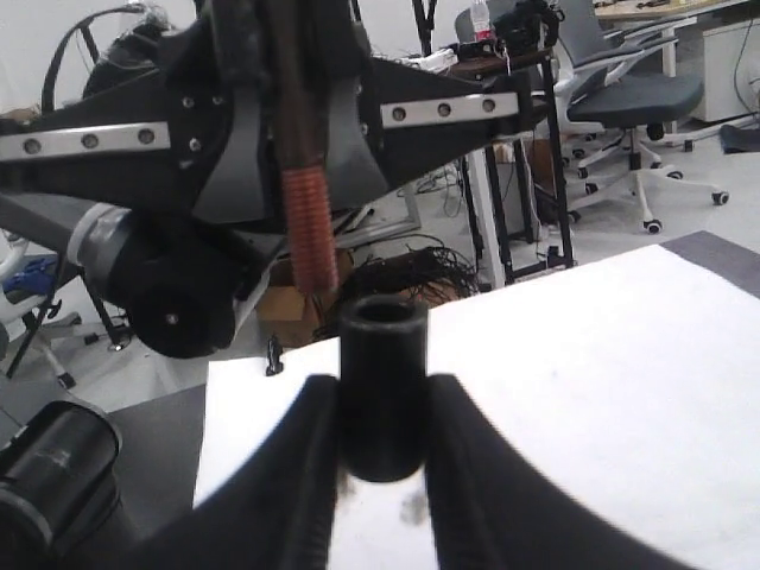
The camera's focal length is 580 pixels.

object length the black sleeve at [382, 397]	3.7 cm
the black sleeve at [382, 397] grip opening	1.7 cm
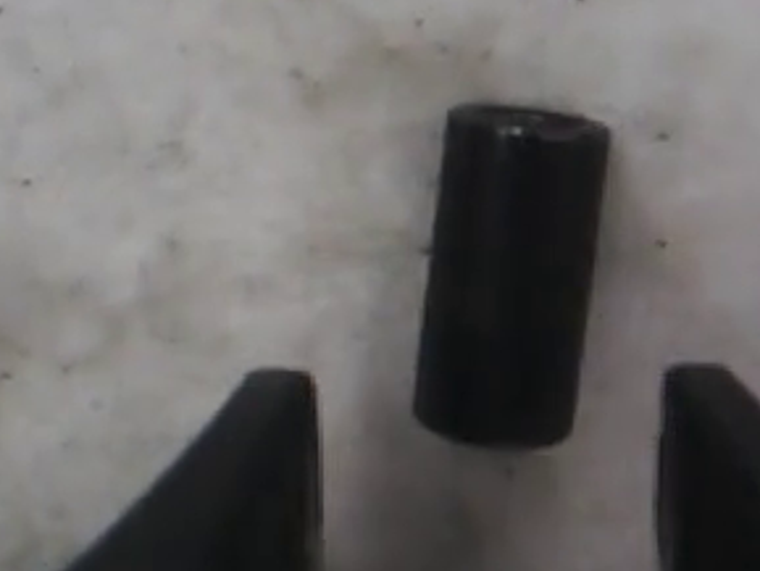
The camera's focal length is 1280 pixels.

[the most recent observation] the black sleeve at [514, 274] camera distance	13.2 cm
